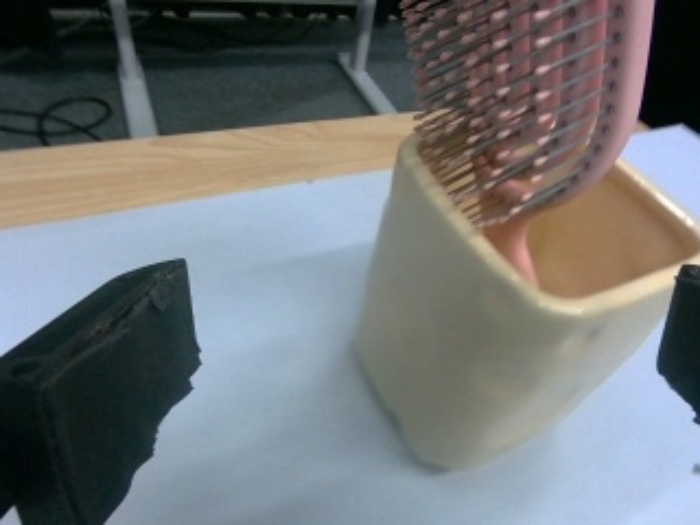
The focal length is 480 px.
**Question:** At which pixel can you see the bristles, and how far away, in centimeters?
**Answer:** (488,99), 11.5 cm

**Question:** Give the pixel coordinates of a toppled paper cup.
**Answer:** can't see any toppled paper cup

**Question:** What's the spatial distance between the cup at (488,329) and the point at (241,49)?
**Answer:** 186.5 cm

